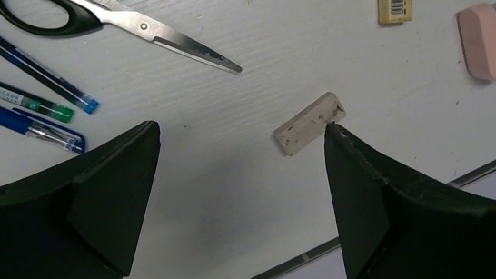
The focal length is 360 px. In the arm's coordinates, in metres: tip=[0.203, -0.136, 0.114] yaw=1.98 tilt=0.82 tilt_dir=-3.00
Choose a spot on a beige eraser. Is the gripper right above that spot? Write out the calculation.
Beige eraser: pixel (307, 125)
Going straight down, the gripper lands at: (204, 99)
Gap right in the image ~ 0.074 m
Gap up in the image ~ -0.021 m
Image right, in the arm's axes = (cos(yaw), sin(yaw)) = (cos(1.98), sin(1.98)) = (-0.398, 0.917)
Image up, in the arm's axes = (-sin(yaw), cos(yaw)) = (-0.917, -0.398)
Move = gap right * image right + gap up * image up = 0.074 * (-0.398, 0.917) + (-0.021) * (-0.917, -0.398) = (-0.010, 0.076) m
New position = tip + move = (0.203, -0.136) + (-0.010, 0.076) = (0.193, -0.060) m
Distance to move = sqrt((-0.010)**2 + 0.076**2) = 0.077 m
Lined up (within 0.02 m)? 0.077 >= 0.02, so no
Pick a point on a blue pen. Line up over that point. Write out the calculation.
Blue pen: pixel (16, 119)
Going straight down, the gripper lands at: (204, 99)
Gap right in the image ~ -0.116 m
Gap up in the image ~ -0.009 m
Image right, in the arm's axes = (cos(yaw), sin(yaw)) = (cos(1.98), sin(1.98)) = (-0.398, 0.917)
Image up, in the arm's axes = (-sin(yaw), cos(yaw)) = (-0.917, -0.398)
Move = gap right * image right + gap up * image up = -0.116 * (-0.398, 0.917) + (-0.009) * (-0.917, -0.398) = (0.054, -0.103) m
New position = tip + move = (0.203, -0.136) + (0.054, -0.103) = (0.257, -0.239) m
Distance to move = sqrt(0.054**2 + (-0.103)**2) = 0.116 m
Lined up before moving (within 0.02 m)? 0.116 >= 0.02, so no
